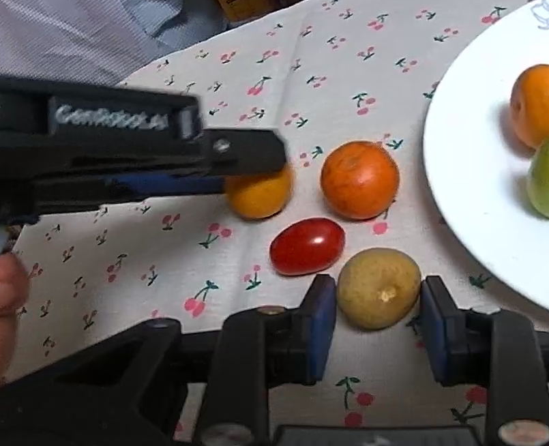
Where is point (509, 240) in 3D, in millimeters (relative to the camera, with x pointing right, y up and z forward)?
(76, -7, 153)

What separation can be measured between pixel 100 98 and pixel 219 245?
0.127 metres

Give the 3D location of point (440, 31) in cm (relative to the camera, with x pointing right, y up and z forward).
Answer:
(9.4, 11.1, 26.8)

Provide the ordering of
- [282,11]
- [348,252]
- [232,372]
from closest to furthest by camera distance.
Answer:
1. [232,372]
2. [348,252]
3. [282,11]

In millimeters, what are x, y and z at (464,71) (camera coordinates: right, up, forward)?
(87, 70, 216)

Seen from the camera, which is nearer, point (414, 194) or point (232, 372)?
point (232, 372)

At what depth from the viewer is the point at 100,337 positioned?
9.77 inches

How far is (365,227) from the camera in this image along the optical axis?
0.207 meters

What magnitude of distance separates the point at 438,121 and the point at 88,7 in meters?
0.534

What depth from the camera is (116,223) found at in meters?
0.308

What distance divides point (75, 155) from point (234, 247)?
0.398ft

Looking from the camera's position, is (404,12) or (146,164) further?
(404,12)

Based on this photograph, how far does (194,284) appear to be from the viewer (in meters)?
0.236

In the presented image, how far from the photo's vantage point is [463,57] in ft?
0.723

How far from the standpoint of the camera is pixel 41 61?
626 millimetres

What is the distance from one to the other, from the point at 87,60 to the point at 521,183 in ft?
1.985

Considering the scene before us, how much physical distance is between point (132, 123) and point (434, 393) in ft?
0.395

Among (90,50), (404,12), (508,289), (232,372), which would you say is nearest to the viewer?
(232,372)

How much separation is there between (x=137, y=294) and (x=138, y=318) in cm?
1.6

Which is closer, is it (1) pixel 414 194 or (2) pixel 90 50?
(1) pixel 414 194

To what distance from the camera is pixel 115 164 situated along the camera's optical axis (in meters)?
0.140

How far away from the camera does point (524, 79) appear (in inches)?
6.56

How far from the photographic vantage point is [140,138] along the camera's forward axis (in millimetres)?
135
